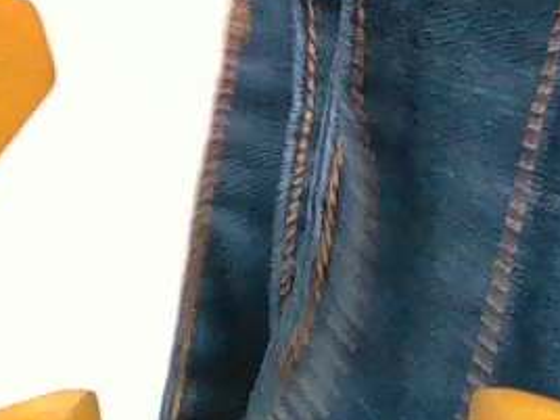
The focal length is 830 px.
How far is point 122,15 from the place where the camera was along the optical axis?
247 millimetres

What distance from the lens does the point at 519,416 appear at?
0.276 feet

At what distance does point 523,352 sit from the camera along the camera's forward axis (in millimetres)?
162

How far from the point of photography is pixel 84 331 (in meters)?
0.289

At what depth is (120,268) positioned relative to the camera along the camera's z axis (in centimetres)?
27.2

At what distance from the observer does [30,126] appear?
282 millimetres

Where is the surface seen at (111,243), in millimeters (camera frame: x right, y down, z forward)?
(-55, 10, 271)

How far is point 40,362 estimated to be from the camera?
306 millimetres

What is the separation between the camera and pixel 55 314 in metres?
0.296

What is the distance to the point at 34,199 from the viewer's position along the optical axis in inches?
11.36
